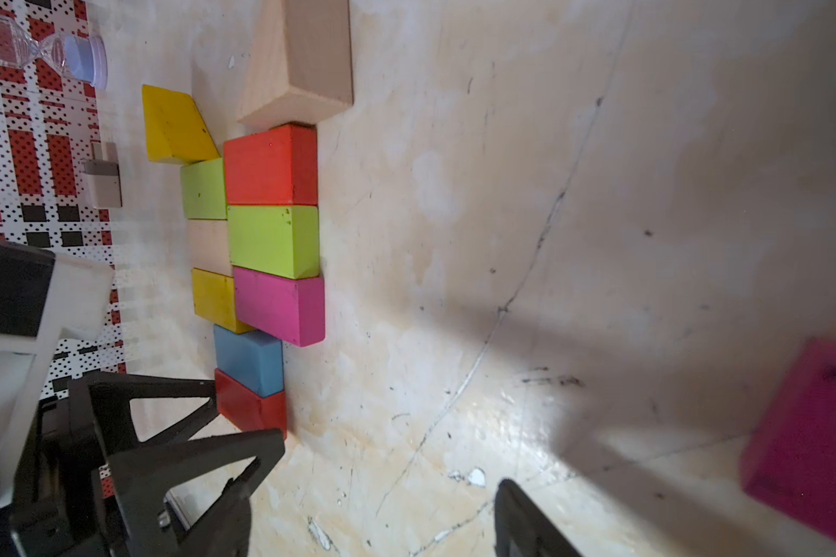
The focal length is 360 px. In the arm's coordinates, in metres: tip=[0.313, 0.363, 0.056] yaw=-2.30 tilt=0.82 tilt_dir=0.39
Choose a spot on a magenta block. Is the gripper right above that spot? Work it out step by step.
Magenta block: at (281, 307)
Going straight down, the gripper lands at: (459, 444)
Error right in the picture ≈ -0.084 m
Error up in the picture ≈ 0.039 m
Picture right, in the arm's axes = (cos(yaw), sin(yaw)) = (cos(-2.30), sin(-2.30)) = (-0.666, -0.746)
Picture up, in the arm's axes = (-sin(yaw), cos(yaw)) = (0.746, -0.666)
Move = error right × picture right + error up × picture up = -0.084 × (-0.666, -0.746) + 0.039 × (0.746, -0.666) = (0.085, 0.037) m
New position = tip + move = (0.313, 0.363) + (0.085, 0.037) = (0.398, 0.400) m
Distance to move = √(0.085² + 0.037²) = 0.093 m
Lined up (within 0.02 m)? 0.093 ≥ 0.02, so no
